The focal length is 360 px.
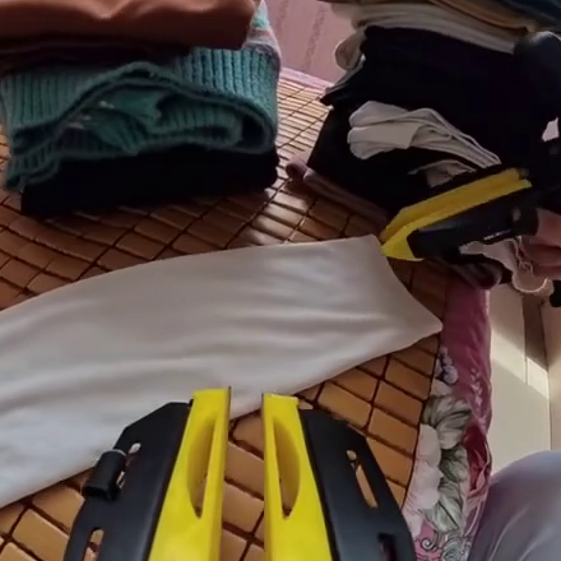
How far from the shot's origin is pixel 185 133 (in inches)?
11.07

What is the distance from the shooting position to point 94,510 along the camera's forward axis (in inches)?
2.43

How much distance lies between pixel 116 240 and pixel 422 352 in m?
0.29

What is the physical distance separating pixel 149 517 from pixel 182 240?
0.28 metres

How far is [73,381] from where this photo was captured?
207 millimetres

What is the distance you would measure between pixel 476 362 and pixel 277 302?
20.1 cm

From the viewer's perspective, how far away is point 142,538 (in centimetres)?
5.6

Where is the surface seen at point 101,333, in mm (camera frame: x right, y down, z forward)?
(-128, 32, 237)

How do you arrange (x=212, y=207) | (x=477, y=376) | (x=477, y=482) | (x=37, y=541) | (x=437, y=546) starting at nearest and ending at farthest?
1. (x=37, y=541)
2. (x=437, y=546)
3. (x=477, y=482)
4. (x=477, y=376)
5. (x=212, y=207)

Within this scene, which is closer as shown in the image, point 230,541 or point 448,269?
point 230,541

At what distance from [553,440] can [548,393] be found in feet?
0.70

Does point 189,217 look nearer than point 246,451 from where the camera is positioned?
No

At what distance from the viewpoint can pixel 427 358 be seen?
0.30 meters

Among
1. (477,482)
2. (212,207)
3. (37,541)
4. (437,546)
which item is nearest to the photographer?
(37,541)

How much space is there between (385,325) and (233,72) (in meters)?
0.25

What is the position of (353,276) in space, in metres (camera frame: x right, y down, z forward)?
(0.068, -0.006, 0.335)

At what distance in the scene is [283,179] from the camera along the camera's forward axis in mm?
434

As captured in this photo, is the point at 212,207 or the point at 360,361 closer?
the point at 360,361

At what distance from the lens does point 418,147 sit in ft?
1.15

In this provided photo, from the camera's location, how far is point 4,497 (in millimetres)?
144

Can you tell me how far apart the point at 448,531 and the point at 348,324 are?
0.590 ft

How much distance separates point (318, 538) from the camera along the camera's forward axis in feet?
0.20

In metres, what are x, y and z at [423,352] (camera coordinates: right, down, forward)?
(0.127, 0.057, 0.300)
